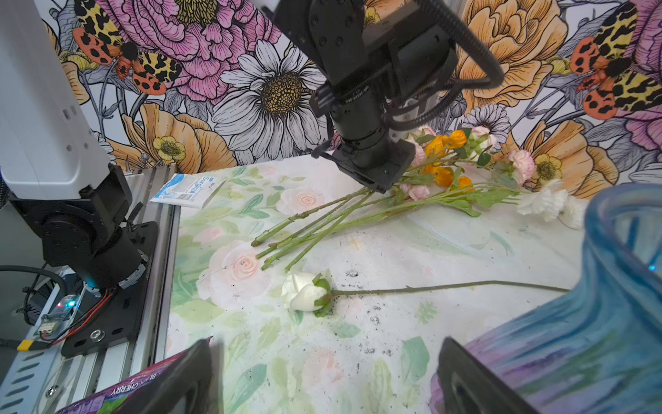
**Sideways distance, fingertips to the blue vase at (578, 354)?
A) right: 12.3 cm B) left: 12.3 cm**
A

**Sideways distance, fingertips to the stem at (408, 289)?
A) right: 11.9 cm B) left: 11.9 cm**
A

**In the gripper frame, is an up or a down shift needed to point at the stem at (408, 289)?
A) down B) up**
A

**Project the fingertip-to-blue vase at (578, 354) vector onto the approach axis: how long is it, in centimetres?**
0.9 cm

